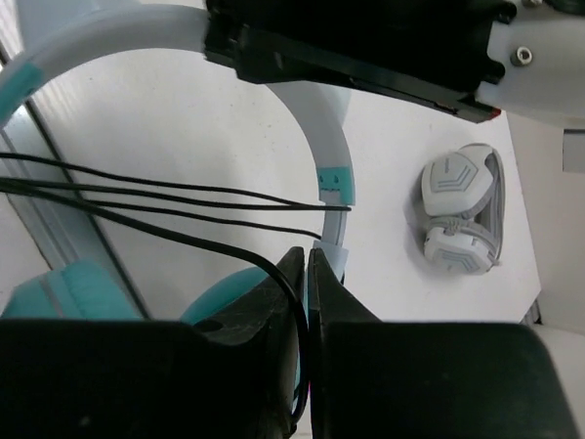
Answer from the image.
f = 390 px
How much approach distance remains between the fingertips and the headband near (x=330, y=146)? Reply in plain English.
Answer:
Approx. 3.3 inches.
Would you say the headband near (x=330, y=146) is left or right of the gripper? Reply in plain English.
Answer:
The headband near (x=330, y=146)? right.
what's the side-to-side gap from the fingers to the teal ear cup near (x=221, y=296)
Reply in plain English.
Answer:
1.9 inches left or so.
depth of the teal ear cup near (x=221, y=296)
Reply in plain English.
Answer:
Its depth is about 8.2 inches.
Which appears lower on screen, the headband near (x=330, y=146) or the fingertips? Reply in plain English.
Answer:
In the picture, the fingertips appear lower than the headband near (x=330, y=146).
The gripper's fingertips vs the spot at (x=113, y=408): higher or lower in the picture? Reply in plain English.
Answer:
The gripper's fingertips are higher in the picture.
